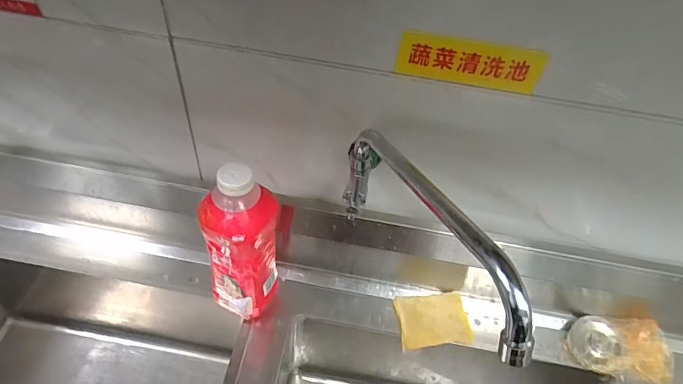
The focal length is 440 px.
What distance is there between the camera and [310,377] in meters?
0.830

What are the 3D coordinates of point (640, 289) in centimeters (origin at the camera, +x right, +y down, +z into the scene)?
(48.6, 15.8, 71.0)

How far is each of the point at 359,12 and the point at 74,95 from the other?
0.602 meters

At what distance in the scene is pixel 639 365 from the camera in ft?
2.150

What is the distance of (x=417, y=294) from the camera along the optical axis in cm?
69.3

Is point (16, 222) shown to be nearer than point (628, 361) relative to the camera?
No

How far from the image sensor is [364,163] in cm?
52.6

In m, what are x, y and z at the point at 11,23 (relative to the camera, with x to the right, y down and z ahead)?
(-0.511, -0.261, 0.678)

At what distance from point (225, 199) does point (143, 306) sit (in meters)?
0.515

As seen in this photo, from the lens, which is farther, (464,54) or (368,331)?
(368,331)

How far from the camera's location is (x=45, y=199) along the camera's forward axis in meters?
0.827

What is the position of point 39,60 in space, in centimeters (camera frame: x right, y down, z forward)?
(-51.2, -22.3, 74.3)

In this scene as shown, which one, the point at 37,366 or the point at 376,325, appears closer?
the point at 376,325

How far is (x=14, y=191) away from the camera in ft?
2.627

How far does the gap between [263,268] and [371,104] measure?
25.5 cm

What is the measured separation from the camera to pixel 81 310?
2.852 feet

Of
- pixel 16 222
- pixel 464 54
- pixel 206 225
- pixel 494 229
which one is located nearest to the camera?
pixel 464 54

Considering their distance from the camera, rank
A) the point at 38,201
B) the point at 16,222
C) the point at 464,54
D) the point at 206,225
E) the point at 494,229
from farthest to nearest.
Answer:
the point at 38,201 → the point at 16,222 → the point at 494,229 → the point at 206,225 → the point at 464,54

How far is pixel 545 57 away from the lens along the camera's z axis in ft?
1.447

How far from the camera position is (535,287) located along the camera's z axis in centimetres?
72.2

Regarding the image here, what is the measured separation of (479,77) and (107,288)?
796 mm

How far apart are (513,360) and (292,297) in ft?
1.432

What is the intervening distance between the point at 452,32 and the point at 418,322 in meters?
0.431
